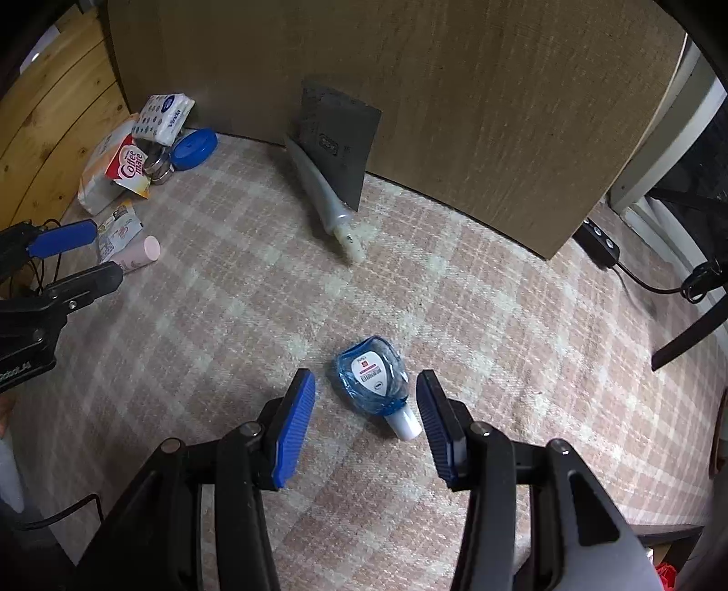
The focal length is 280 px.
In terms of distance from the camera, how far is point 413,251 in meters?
0.171

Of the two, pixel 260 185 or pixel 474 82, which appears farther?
pixel 260 185

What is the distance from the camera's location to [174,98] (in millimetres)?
167

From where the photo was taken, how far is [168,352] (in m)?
0.156

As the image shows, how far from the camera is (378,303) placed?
16.3cm

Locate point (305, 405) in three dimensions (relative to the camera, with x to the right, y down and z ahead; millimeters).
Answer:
(-24, 40, 104)

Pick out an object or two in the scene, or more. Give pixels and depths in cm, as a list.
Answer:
- pink tube (136,254): 16.2 cm
- small blue bottle (373,379): 13.4 cm

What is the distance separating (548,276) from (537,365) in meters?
0.063

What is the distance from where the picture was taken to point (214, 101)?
0.177 m

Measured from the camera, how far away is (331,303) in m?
0.163

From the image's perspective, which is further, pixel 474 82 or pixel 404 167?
pixel 404 167

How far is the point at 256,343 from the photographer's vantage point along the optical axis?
0.158 meters

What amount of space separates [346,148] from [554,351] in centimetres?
17.7

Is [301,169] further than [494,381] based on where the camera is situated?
Yes

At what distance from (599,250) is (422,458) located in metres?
0.196

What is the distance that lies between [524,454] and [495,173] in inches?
5.53

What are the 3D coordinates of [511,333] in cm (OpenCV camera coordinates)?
(8.8, 1.8, 15.5)

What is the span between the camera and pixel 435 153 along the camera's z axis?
145 mm
